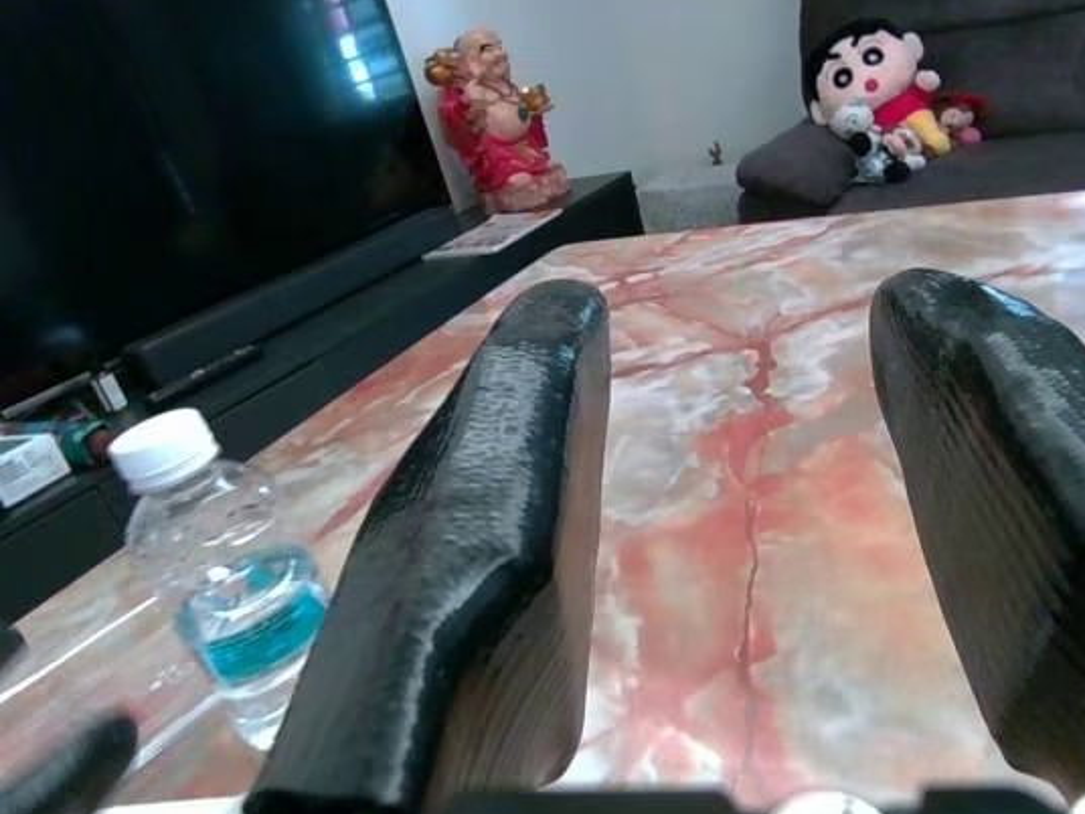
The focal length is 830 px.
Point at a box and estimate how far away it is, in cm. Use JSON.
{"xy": [33, 462], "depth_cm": 106.7}
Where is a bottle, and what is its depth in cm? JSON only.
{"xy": [239, 592], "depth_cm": 30.0}
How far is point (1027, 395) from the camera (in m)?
0.065
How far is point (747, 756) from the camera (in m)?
0.272
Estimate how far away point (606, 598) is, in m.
0.362
